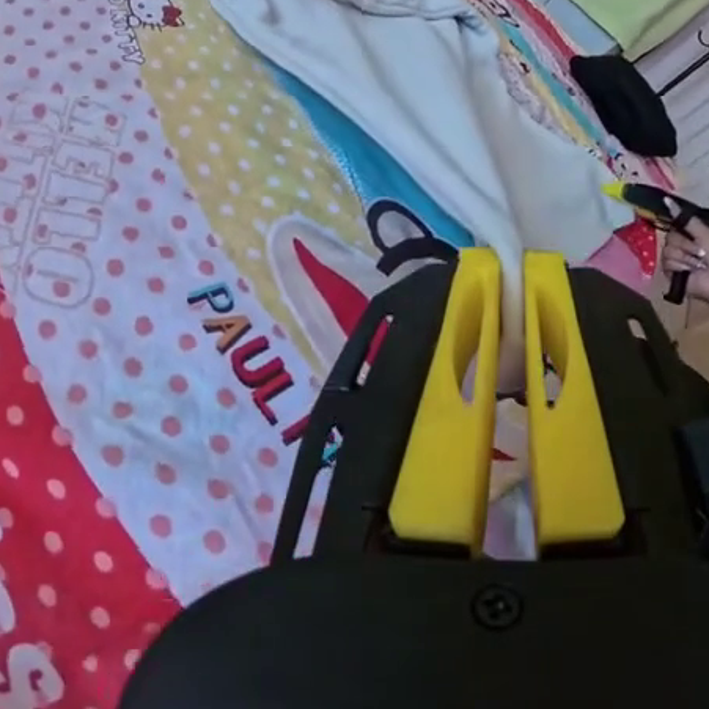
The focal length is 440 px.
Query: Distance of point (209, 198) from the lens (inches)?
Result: approximately 9.1 inches
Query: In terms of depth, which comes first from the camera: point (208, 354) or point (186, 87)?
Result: point (208, 354)
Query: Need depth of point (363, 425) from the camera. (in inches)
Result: approximately 3.3 inches
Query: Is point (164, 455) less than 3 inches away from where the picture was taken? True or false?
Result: false
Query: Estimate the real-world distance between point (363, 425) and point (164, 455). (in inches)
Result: approximately 4.6 inches
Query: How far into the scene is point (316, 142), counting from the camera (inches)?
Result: approximately 11.4 inches
